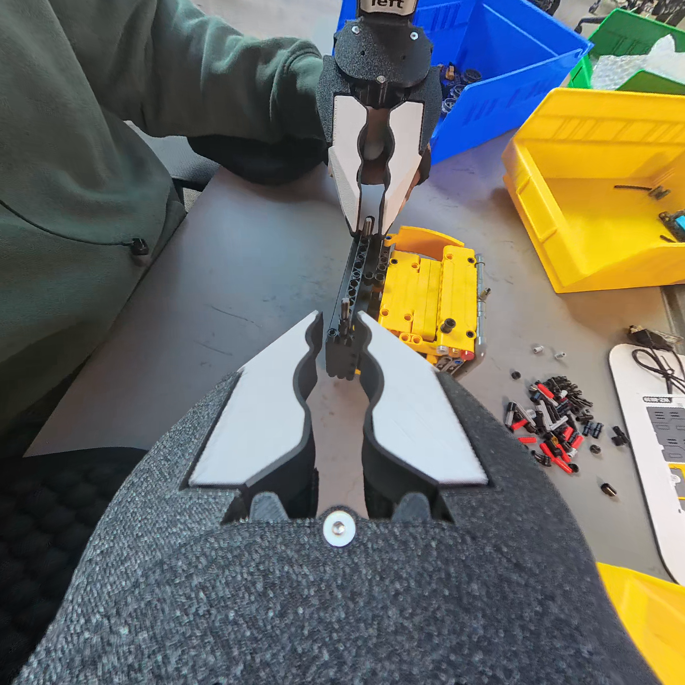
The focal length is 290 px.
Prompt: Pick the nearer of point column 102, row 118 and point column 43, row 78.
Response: Point column 43, row 78

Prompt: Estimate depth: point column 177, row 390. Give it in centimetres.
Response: Approx. 23.7 centimetres

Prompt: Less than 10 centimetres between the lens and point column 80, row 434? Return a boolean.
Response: False

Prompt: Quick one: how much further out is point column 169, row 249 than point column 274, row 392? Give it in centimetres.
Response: Approx. 20.2 centimetres

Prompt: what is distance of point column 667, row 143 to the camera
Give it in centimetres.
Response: Approx. 39.5 centimetres

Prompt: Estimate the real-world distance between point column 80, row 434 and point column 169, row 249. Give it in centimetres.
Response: Approx. 17.9 centimetres

